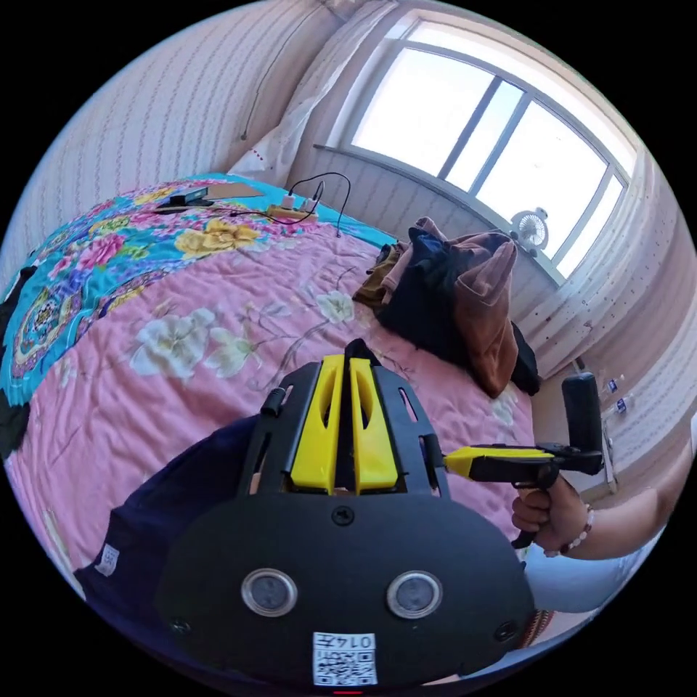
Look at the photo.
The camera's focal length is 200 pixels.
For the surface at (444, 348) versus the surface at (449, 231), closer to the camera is the surface at (444, 348).
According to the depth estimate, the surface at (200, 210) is 19.0 in from the camera.
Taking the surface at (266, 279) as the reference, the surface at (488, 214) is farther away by 27.3 in.
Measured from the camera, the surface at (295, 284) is 15.3 in away.
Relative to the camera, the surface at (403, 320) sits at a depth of 15.7 in.
